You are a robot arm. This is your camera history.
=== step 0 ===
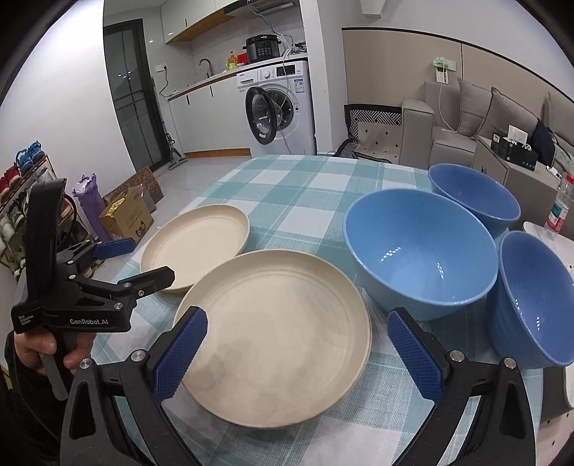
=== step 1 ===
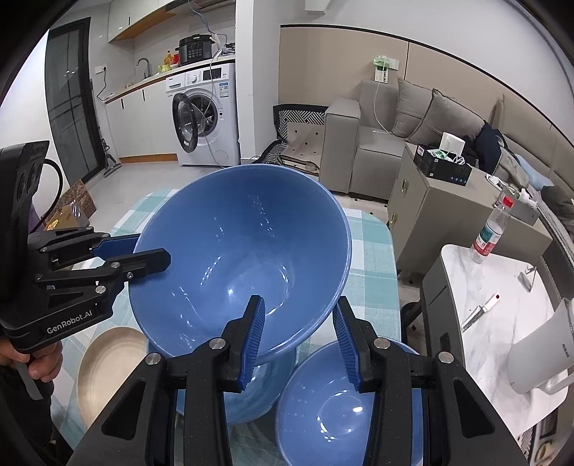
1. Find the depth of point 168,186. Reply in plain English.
Judging by eye, point 168,186 is 146.5 cm from the camera.
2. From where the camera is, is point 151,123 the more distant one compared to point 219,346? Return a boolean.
True
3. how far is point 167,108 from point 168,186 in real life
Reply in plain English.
Measured in 3D, the distance from point 168,186 to point 167,108 is 73.4 cm.
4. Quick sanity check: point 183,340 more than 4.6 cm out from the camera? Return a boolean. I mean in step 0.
True
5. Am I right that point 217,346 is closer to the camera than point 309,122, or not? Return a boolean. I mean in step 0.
True
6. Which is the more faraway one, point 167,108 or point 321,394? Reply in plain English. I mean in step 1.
Checking point 167,108 against point 321,394, the farther from the camera turns out to be point 167,108.
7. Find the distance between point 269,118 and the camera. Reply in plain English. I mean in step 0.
Relative to the camera, point 269,118 sits at a depth of 135.9 cm.
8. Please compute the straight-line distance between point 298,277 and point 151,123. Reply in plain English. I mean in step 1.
The segment joining point 298,277 and point 151,123 has a length of 225.9 cm.
